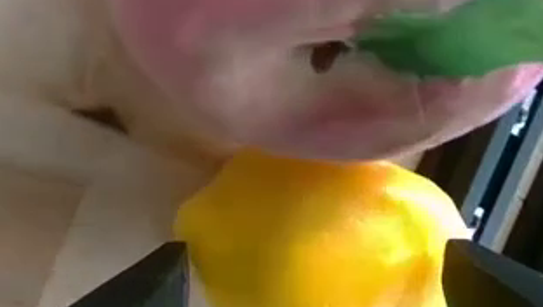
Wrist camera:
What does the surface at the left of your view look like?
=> It is a pale beige, light-toned surface that looks blurry.
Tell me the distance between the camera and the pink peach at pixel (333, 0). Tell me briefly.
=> 0.073 meters from the camera.
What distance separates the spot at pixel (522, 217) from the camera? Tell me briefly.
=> Somewhere near 0.176 meters.
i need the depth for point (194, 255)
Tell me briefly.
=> Maybe 0.112 meters.
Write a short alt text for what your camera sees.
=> A blurry close-up of a yellow fruit between dark gripper fingers, beside a pink fruit with a green leaf.
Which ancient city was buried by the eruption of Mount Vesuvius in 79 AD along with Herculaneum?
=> The Roman city of Pompeii was buried by that eruption.
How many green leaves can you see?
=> One green leaf.
